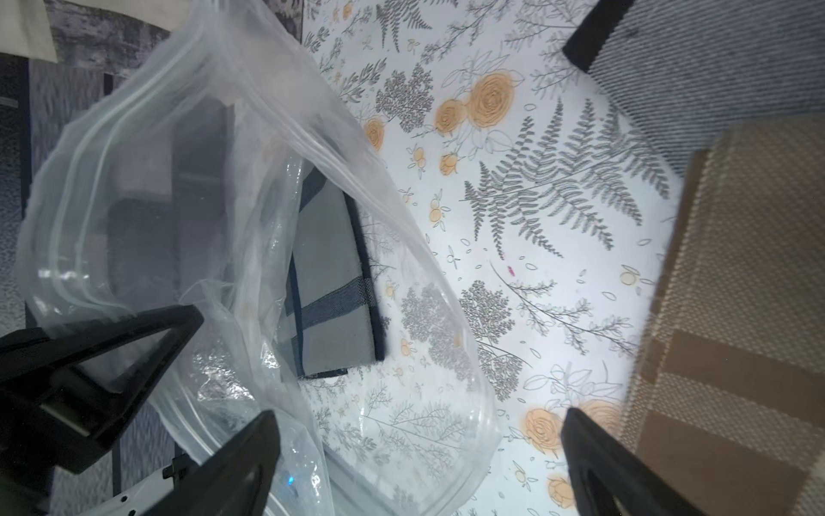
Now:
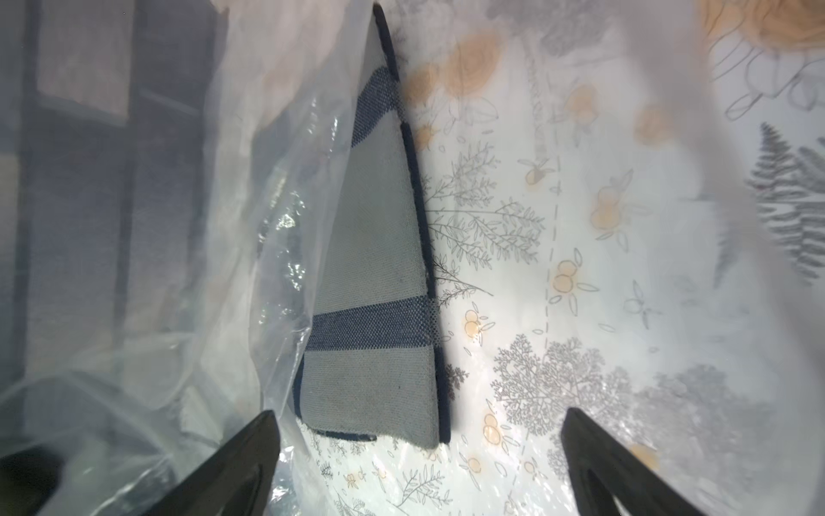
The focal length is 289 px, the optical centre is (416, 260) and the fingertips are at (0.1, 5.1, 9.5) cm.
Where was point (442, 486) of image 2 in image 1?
[387, 392]
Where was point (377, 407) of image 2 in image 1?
[344, 350]
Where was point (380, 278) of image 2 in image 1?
[337, 272]
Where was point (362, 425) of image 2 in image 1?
[336, 363]
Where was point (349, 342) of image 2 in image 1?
[326, 316]
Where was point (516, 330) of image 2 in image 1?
[408, 285]
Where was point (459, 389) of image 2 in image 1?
[388, 329]
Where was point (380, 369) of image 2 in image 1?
[344, 327]
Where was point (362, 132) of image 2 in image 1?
[316, 189]
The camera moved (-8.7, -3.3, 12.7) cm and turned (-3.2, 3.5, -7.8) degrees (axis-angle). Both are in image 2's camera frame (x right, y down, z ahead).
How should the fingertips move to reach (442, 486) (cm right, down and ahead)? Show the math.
Match in image 1: (387, 392)
Lens distortion: small
Corrected for the turn = (387, 392) rotated by (3.2, -3.5, 7.8) degrees = (354, 368)
Disparity in y = 368 - 486 = -118 px
Pixels from centre = 368 - 260 = 108 px
Depth = (focal length × move down - pixels from centre × move ahead) / disparity = (289 × (-3.3) - 108 × 12.7) / (-118) = (-953.7 - 1371.6) / (-118) = -2325.3 / (-118) = 19.7 cm
Right of the camera ≈ 1.8 cm
Down from the camera ≈ 14.4 cm
Offset = (right, down, depth) - fingertips = (1.8, 14.4, 19.7) - (0.1, 5.1, 9.5) = (1.7, 9.3, 10.2) cm
Between the fingers? no
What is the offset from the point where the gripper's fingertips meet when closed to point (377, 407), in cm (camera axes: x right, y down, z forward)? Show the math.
Match in image 1: (344, 350)
Lens distortion: small
Corrected for the turn = (344, 350) rotated by (3.2, -3.5, 7.8) degrees = (316, 322)
Disparity in y = 322 - 407 = -85 px
Pixels from centre = 322 - 260 = 62 px
Depth = (focal length × move down - pixels from centre × move ahead) / disparity = (289 × (-3.3) - 62 × 12.7) / (-85) = (-953.7 - 787.4) / (-85) = -1741.1 / (-85) = 20.5 cm
Right of the camera ≈ -2.7 cm
Down from the camera ≈ 9.7 cm
Offset = (right, down, depth) - fingertips = (-2.7, 9.7, 20.5) - (0.1, 5.1, 9.5) = (-2.8, 4.6, 11.0) cm
Between the fingers? no
